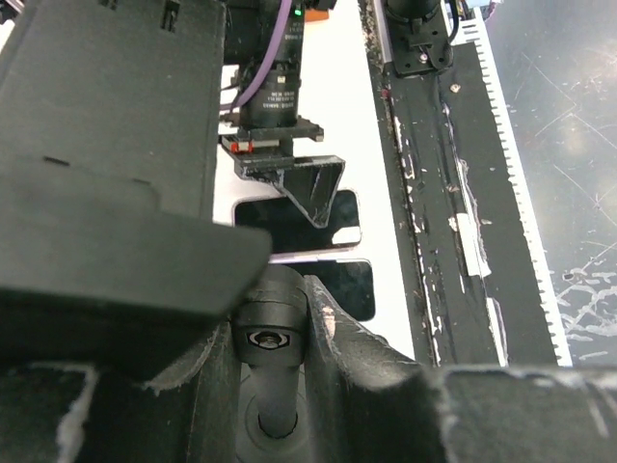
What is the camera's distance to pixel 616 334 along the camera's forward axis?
0.430 metres

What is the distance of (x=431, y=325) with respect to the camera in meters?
0.451

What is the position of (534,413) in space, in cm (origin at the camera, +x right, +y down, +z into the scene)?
(1.8, 1.4, 3.4)

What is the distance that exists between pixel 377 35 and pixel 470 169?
21.8cm

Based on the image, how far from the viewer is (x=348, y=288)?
46.2 cm

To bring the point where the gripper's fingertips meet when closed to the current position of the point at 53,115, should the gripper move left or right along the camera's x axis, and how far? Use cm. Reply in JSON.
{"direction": "left", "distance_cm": 2.0}

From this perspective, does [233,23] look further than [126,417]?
Yes

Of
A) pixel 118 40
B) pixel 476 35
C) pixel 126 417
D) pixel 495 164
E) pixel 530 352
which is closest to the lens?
pixel 126 417

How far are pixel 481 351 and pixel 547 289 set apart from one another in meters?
0.094

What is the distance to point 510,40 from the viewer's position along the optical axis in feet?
1.731

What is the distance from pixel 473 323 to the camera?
44.6cm

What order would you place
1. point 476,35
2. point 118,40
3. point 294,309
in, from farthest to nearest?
point 476,35
point 294,309
point 118,40

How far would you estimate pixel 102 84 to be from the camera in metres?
0.057

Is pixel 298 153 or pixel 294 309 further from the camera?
pixel 298 153

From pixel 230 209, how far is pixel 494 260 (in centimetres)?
30.3

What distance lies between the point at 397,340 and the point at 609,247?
0.239 meters

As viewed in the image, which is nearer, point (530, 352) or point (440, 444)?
point (440, 444)

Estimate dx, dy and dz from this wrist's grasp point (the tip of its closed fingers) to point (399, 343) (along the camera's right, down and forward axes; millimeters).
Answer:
(109, 100, 301)

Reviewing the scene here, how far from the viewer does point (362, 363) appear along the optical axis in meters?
0.076

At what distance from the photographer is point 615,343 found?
1.403ft

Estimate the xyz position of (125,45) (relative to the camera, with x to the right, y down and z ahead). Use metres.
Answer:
(-0.028, -0.028, 0.061)

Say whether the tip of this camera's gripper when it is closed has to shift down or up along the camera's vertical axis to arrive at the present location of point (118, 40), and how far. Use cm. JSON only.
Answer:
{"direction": "up", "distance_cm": 4.8}

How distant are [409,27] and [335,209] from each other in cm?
25.7

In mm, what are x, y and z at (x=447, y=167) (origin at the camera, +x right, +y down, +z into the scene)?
(160, -74, 493)

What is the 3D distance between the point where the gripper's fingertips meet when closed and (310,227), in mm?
338

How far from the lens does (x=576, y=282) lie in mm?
446

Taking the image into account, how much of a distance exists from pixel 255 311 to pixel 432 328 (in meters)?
0.382
